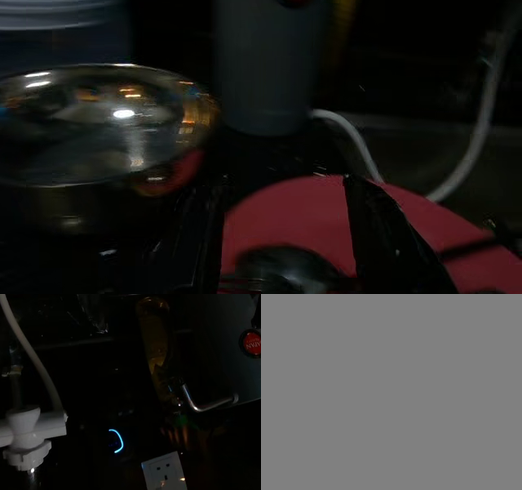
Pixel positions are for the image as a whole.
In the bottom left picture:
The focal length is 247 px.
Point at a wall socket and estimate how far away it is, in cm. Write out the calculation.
Location: (163, 476)
Edge pixels: (146, 483), (183, 473)
Apparent size = sqrt((183 - 146)**2 + (483 - 473)**2) = 38 px
True size ~ 7.8 cm
Depth = focal length * true size / apparent size = 247 * 7.8 / 38 = 50.7 cm
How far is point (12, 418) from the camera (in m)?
0.246
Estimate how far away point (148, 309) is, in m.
0.518
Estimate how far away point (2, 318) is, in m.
0.396
